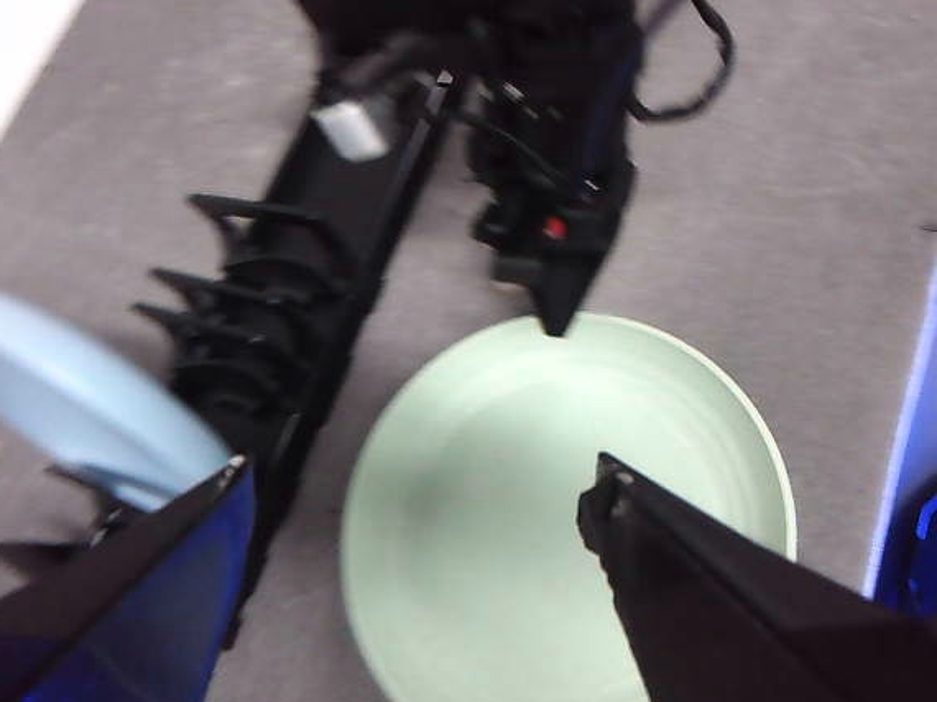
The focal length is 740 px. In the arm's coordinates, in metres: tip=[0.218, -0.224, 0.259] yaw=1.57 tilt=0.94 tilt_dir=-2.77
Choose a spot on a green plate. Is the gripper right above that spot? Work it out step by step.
Green plate: pixel (482, 615)
Spot straight below the gripper: (678, 632)
Error right in the picture ≈ -0.088 m
Error up in the picture ≈ 0.011 m
Picture right, in the arm's axes = (cos(yaw), sin(yaw)) = (cos(1.57), sin(1.57)) = (0.001, 1.000)
Picture up, in the arm's axes = (-sin(yaw), cos(yaw)) = (-1.000, 0.001)
Move = error right * picture right + error up * picture up = -0.088 * (0.001, 1.000) + 0.011 * (-1.000, 0.001) = (-0.011, -0.088) m
New position = tip + move = (0.218, -0.224) + (-0.011, -0.088) = (0.207, -0.312) m
Distance to move = sqrt((-0.011)^2 + (-0.088)^2) = 0.089 m
Lined up (within 0.02 m)? 0.089 >= 0.02, so no
